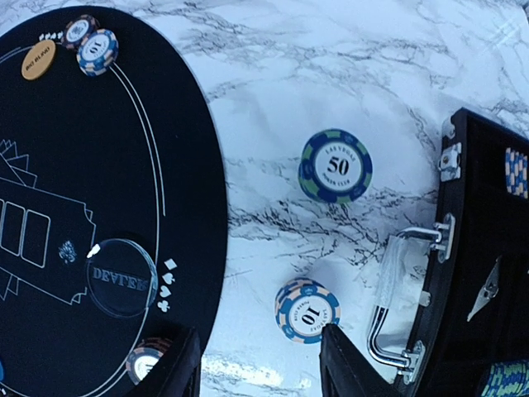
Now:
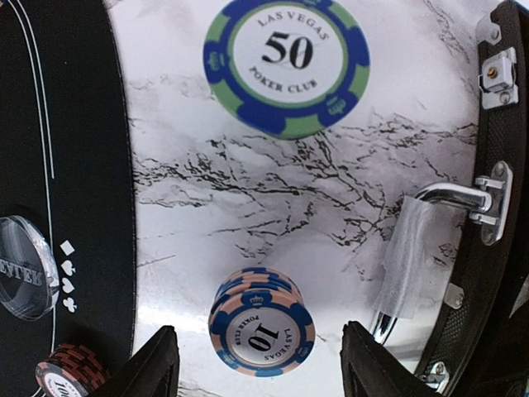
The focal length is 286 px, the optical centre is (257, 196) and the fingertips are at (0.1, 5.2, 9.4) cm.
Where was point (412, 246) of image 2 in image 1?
[394, 266]
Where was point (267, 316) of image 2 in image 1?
[313, 301]
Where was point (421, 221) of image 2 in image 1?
[399, 250]
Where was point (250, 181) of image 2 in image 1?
[301, 226]
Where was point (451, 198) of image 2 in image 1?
[417, 235]
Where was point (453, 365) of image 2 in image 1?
[426, 342]
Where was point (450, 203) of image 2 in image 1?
[417, 239]
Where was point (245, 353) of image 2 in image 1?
[299, 326]
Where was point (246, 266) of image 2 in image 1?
[297, 277]
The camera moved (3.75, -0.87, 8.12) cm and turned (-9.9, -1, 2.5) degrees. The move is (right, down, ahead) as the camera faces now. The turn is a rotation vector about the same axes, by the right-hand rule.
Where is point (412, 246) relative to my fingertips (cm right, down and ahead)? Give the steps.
In image 1: (394, 266)
Lens distortion: too large to triangulate
Depth: about 10.6 cm
Right of the camera: about 6.4 cm
Down from the camera: about 2.1 cm
From the fingertips = (right, down, depth) - fingertips = (6.4, 2.1, 10.6) - (0.1, 5.2, 9.4) = (6.3, -3.1, 1.2) cm
Between the fingers? no
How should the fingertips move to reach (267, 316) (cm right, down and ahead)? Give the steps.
In image 1: (313, 301)
Lens distortion: small
With the camera's turn undone = (313, 301) rotated by (9.9, 1, -2.5) degrees = (319, 246)
Shift in y = 246 - 316 = -70 px
Pixels from centre = 246 - 196 = 50 px
Depth = (focal length * move down - pixels from centre * move ahead) / shift = (286 * (-0.87) - 50 * 8.12) / (-70) = (-248.82 - 406) / (-70) = -654.82 / (-70) = 9.4 cm
Right of the camera: about 0.3 cm
Down from the camera: about 4.2 cm
From the fingertips = (right, down, depth) - fingertips = (0.3, 4.2, 9.4) - (0.1, 5.2, 9.4) = (0.2, -1.0, 0.0) cm
Between the fingers? yes
